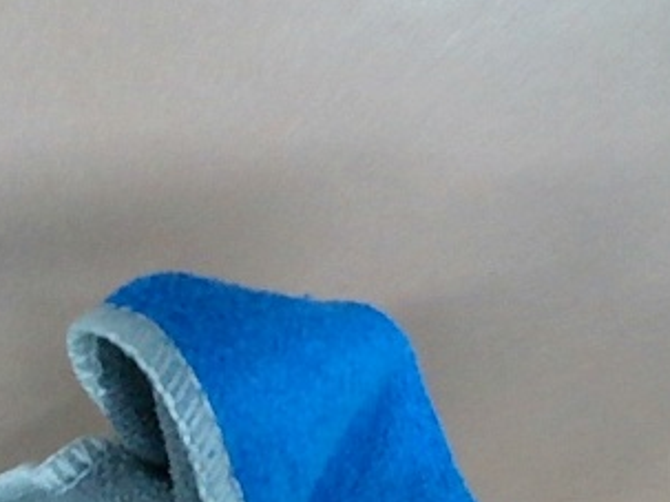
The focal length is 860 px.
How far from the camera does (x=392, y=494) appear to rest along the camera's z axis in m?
0.15

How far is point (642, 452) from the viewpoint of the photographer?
27.0cm

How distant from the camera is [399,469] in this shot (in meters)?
0.15

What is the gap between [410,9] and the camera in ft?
0.78

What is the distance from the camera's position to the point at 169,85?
0.784ft

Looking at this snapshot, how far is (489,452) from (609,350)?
47mm

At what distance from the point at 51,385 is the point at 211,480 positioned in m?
0.15

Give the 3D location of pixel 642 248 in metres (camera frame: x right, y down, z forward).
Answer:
(0.089, 0.000, 0.256)

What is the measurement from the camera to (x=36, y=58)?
0.23 m

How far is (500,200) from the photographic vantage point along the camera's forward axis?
25.1cm

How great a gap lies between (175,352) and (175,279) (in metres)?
0.02

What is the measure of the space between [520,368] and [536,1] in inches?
4.17

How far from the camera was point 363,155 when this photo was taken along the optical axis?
246 millimetres

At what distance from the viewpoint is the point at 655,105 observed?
24.7cm

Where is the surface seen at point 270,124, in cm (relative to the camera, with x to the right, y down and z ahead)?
(-1.8, -3.5, 24.3)

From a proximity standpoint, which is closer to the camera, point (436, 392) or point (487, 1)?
point (487, 1)

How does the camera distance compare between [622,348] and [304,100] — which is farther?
[622,348]

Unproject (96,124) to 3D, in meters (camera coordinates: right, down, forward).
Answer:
(-0.068, -0.036, 0.240)

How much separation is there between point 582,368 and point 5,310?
0.573 feet

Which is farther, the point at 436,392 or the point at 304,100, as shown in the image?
the point at 436,392

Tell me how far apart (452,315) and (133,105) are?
0.11 metres
